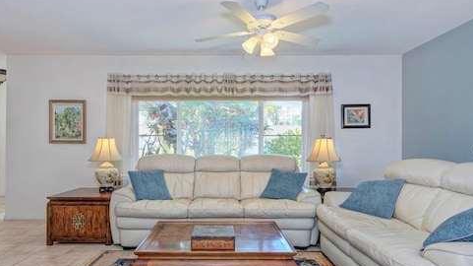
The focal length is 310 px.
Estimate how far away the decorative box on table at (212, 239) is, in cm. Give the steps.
Endpoints: (190, 237), (235, 237)
Physical size ≈ 31.0 cm
Size in pixels = 235 − 190 = 45 px
Depth = focal length × physical size ÷ size in pixels = 310 × 31.0 ÷ 45 = 213.6 cm
